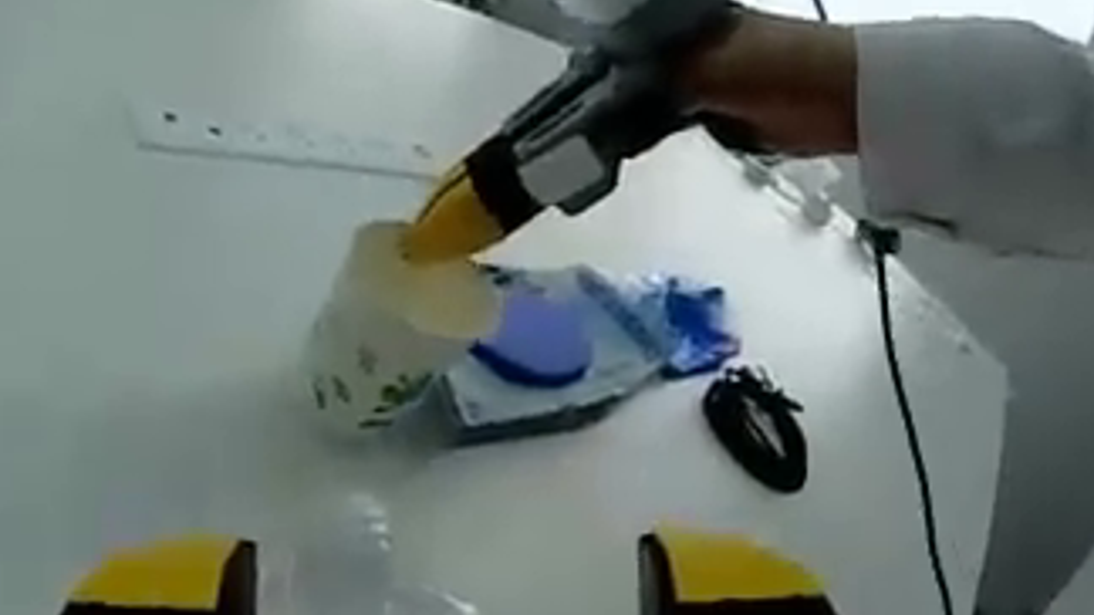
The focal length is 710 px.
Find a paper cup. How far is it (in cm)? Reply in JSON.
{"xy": [393, 329], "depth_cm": 26.9}
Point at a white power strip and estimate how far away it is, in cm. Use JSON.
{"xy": [167, 126], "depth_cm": 44.4}
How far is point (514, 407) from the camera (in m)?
0.375
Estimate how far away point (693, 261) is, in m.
0.748
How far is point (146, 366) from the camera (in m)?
0.282
